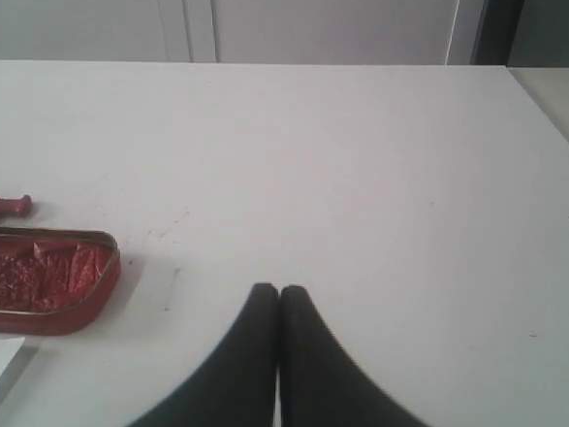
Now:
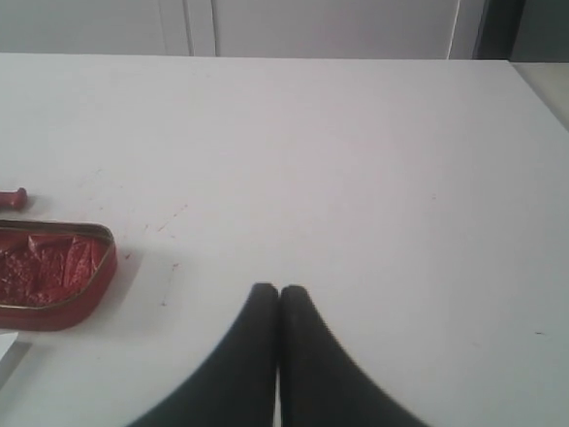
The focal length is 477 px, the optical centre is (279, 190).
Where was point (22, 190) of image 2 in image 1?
[27, 197]
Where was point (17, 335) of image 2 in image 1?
[24, 340]
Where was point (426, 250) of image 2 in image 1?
[423, 255]
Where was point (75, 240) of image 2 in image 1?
[79, 246]
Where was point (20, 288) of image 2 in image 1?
[26, 294]
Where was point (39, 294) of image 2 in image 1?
[44, 300]
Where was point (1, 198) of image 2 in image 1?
[6, 205]
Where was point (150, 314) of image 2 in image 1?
[153, 319]
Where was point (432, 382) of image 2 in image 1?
[430, 385]
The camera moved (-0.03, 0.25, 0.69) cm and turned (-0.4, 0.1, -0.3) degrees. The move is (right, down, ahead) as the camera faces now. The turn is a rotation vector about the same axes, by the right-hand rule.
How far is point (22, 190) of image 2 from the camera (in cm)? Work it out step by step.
In image 1: (27, 197)
Lens distortion: small
With the camera's turn undone = (27, 197) rotated by (0.4, -0.1, 0.3) degrees = (26, 192)
Shift in x = 26 - 22 = 4 px, too small to triangulate
Estimated depth: about 42.3 cm
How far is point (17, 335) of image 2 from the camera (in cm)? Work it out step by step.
In image 1: (24, 340)
Lens distortion: small
With the camera's turn undone = (24, 340) rotated by (0.4, -0.1, 0.3) degrees = (23, 335)
Shift in x = 23 - 17 = 6 px, too small to triangulate
Estimated depth: about 31.2 cm
